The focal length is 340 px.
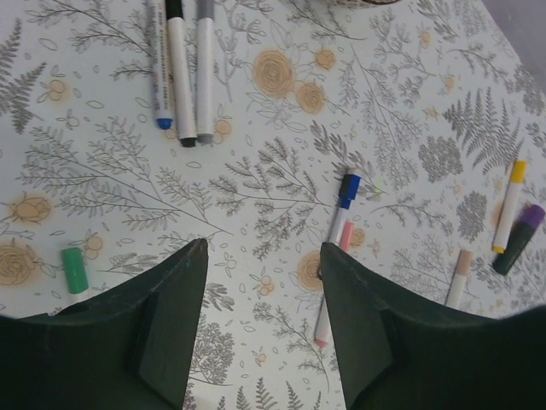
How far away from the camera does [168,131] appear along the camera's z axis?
254 millimetres

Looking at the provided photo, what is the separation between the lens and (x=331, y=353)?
13.21 inches

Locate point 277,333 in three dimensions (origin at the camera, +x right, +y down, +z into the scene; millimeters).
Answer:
(10, 116, 308)

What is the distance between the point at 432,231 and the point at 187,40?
0.32 meters

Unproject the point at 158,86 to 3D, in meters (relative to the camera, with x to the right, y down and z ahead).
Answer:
(-0.077, -0.087, 0.238)

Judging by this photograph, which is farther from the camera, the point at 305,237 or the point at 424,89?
the point at 424,89

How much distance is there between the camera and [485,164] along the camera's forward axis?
0.41 m

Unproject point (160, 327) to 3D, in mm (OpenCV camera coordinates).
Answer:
(-27, 31, 86)

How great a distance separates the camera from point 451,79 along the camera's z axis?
14.72 inches

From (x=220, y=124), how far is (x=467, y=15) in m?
0.32

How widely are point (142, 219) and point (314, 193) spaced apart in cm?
15.2

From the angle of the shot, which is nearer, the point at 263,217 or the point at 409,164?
the point at 263,217

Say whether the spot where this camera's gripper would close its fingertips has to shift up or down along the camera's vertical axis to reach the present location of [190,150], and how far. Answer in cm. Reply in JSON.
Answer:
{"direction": "up", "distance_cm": 6.3}

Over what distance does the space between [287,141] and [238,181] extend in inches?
2.29

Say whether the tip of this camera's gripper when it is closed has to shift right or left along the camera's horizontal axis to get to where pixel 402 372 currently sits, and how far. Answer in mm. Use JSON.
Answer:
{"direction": "right", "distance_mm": 27}

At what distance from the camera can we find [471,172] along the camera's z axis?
400 mm

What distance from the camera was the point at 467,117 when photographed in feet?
1.28

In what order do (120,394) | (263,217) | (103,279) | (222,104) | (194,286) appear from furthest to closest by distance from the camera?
(263,217) > (222,104) > (103,279) > (194,286) > (120,394)

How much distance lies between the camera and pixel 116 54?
0.770 feet

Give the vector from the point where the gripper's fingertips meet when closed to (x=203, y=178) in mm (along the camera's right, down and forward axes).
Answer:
(-49, -42, 118)

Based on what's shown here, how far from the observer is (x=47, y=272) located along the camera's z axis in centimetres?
22.8

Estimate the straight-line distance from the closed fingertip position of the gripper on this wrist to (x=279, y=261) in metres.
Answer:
0.16

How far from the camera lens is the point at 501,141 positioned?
42.0 cm

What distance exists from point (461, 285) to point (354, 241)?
6.52 inches

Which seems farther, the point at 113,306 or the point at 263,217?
the point at 263,217

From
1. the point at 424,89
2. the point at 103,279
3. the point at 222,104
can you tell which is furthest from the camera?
the point at 424,89

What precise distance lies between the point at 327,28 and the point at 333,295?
26.8cm
